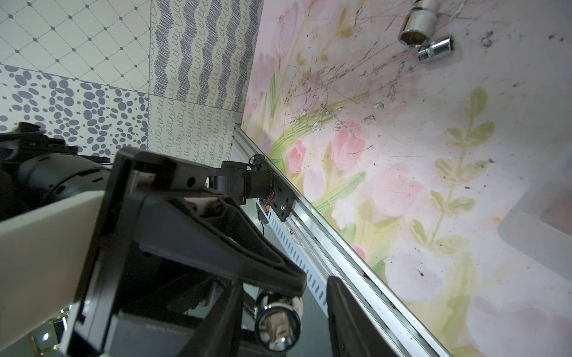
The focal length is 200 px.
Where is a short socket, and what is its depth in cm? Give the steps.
Location: (418, 27)
Endpoints: (405, 16), (434, 26)
Size in pixels = sqrt((434 - 405)^2 + (26 - 16)^2) = 31 px
Actual size: about 3.1 cm
Distance from the camera = focal length * actual size / size in pixels = 200 * 3.1 / 31 = 20.0 cm
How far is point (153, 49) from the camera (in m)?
0.51
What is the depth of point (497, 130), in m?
0.18
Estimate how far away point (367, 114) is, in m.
0.29
